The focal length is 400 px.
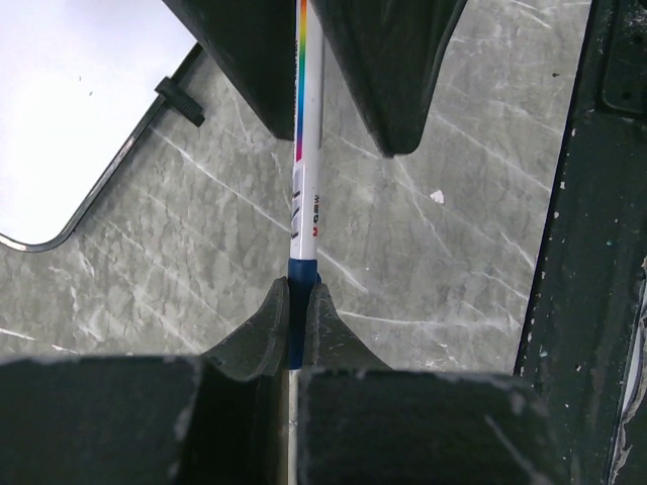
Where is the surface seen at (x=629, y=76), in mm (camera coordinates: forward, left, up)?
(259, -203, 112)

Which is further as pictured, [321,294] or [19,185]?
[19,185]

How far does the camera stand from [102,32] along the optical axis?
0.818 feet

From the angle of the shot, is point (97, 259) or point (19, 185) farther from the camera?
point (97, 259)

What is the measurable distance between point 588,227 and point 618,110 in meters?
0.081

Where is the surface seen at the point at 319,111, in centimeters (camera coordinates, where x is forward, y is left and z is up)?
(13.9, 0.1, 4.7)

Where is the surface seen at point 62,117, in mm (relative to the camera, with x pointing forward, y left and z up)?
(252, 168, 82)

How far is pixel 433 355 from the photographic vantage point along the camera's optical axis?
10.23 inches

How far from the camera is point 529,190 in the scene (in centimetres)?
26.5

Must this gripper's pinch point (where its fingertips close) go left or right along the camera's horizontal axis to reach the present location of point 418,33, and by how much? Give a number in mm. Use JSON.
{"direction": "right", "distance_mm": 30}

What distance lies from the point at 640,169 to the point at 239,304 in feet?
0.930

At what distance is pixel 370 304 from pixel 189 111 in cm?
18.2

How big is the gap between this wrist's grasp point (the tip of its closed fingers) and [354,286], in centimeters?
12.4

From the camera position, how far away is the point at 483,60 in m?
0.279

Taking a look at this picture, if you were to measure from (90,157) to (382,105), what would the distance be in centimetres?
23.7

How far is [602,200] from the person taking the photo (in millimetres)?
258

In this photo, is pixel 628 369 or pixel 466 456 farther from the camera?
pixel 628 369

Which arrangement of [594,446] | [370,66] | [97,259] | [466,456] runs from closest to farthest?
1. [466,456]
2. [370,66]
3. [594,446]
4. [97,259]

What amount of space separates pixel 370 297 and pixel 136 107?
0.204 m

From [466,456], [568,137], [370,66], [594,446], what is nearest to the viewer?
[466,456]

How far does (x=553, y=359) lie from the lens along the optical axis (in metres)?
0.251

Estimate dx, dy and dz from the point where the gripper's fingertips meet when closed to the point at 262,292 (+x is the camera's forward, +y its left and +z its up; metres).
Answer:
(0.127, 0.036, -0.015)

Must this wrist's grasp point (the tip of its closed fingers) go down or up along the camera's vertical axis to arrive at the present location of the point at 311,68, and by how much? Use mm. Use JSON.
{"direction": "up", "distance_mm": 79}

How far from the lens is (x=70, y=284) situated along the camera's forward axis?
0.956 ft

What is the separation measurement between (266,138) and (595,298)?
24.7 centimetres

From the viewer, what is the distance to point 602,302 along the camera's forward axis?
0.251m

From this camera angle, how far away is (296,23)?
13.8 centimetres
